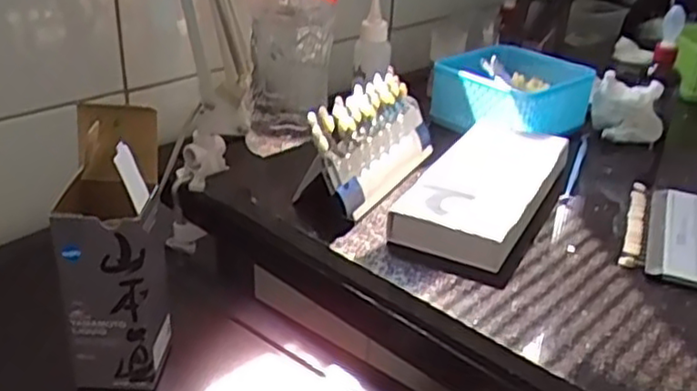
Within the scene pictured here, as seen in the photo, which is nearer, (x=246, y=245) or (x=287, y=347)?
(x=287, y=347)

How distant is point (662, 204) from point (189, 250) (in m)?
0.419

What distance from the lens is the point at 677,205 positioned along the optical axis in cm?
60.0

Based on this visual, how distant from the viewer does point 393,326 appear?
496mm

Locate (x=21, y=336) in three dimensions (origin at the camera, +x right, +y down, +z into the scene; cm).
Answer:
(-26.4, 11.4, 56.6)

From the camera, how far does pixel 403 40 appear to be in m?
0.920

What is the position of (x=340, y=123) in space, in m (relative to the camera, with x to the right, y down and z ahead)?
(-0.006, -0.058, 0.564)

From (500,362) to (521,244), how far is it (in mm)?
118

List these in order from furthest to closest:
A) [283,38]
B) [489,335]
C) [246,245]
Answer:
[283,38] > [246,245] > [489,335]

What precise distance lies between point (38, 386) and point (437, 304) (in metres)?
0.331

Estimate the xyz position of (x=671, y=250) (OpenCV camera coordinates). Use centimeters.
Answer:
(24.2, 4.1, 53.0)

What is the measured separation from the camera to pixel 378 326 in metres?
0.505

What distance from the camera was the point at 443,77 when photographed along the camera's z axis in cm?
71.8

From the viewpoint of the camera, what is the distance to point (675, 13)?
71.6 cm

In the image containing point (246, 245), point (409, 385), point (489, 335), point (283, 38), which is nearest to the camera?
point (489, 335)

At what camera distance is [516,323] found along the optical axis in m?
0.457

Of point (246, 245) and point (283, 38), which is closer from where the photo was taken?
point (246, 245)

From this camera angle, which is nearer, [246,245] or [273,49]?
[246,245]

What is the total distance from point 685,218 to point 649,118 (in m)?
0.170

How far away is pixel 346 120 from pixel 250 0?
0.517 ft

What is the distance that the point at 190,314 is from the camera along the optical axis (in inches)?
22.08

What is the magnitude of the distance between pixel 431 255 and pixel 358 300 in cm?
6.5

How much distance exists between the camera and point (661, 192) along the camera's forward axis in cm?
61.3
